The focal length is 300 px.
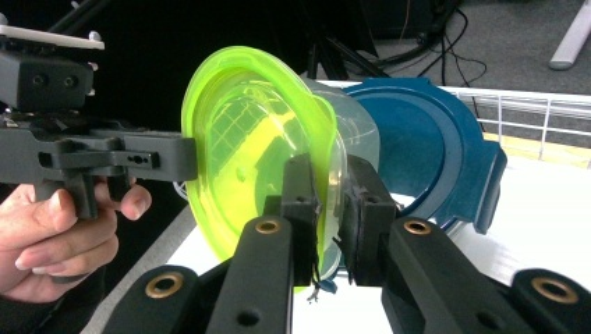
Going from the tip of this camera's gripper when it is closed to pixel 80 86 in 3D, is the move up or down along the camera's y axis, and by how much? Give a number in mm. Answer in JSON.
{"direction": "up", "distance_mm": 63}

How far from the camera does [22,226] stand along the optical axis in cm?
18.6

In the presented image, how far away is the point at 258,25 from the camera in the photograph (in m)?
1.367

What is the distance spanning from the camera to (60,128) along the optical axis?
0.184 metres

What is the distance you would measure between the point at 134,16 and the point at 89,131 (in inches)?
40.06

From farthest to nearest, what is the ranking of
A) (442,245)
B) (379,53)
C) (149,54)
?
(379,53)
(149,54)
(442,245)

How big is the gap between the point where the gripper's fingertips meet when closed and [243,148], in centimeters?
5.3

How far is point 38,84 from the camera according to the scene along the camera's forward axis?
0.184m

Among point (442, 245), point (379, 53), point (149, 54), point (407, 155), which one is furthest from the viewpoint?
point (379, 53)

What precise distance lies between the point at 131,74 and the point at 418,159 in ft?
3.642

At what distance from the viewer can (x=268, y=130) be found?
131 millimetres

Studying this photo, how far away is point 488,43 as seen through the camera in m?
1.400

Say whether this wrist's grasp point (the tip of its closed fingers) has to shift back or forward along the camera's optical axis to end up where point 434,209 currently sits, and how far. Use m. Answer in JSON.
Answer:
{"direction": "forward", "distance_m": 0.044}

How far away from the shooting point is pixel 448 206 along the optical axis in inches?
6.05

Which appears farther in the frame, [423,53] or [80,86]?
[423,53]

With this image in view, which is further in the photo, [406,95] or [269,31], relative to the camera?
[269,31]

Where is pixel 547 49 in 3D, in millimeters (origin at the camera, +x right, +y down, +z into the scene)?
(1034, -482, 1234)

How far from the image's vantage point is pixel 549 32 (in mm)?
1280

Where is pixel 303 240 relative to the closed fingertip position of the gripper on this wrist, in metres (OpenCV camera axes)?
(-0.007, 0.012, -0.034)

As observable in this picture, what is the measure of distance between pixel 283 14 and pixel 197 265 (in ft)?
4.167

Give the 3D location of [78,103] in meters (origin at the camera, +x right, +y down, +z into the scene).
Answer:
(-0.154, -0.045, 0.214)

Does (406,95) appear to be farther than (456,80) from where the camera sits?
No

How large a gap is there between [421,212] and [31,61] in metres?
0.238

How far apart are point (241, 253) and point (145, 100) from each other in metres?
1.178

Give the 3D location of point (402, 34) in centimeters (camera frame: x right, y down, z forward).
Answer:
(59.5, -73.8, 167.4)

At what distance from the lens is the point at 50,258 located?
0.196m

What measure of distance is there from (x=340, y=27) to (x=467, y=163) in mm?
1428
